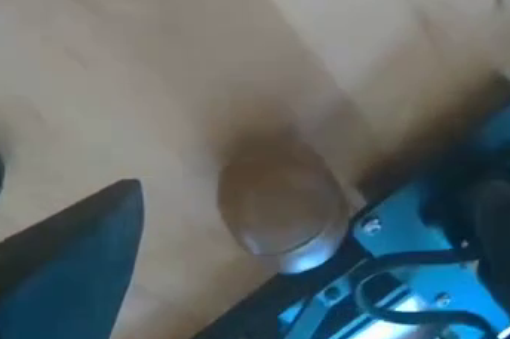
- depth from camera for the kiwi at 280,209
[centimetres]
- Approx. 19.1 cm.
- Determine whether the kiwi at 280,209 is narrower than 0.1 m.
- Yes.
